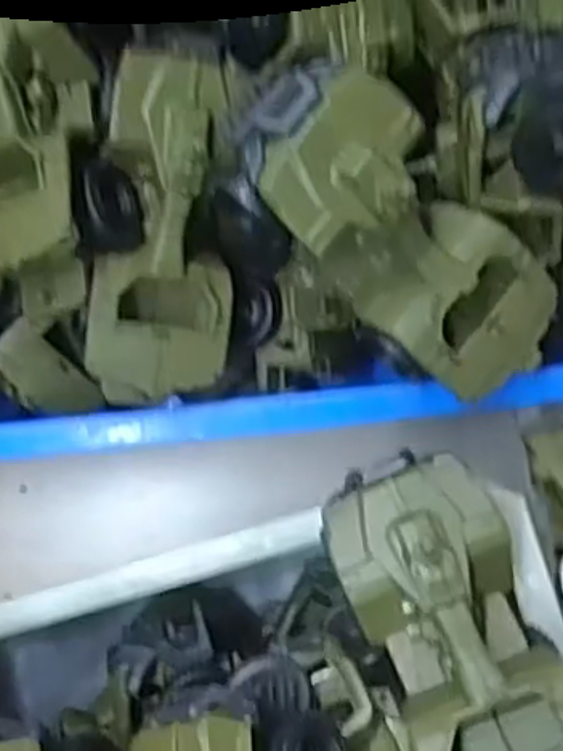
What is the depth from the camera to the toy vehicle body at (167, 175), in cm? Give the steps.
Edge pixels: (183, 54), (151, 405)
Actual span across the view ≈ 18.9 cm
Span in pixels = √((183 − 151)² + (405 − 54)²) = 352 px
Focal length ≈ 930 px
Depth = focal length × actual span ÷ span in pixels = 930 × 18.9 ÷ 352 = 49.9 cm
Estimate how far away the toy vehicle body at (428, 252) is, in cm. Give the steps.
Edge pixels: (318, 90), (539, 361)
Actual span across the view ≈ 17.1 cm
Span in pixels = √((539 − 318)² + (361 − 90)²) = 350 px
Depth = focal length × actual span ÷ span in pixels = 930 × 17.1 ÷ 350 = 45.4 cm
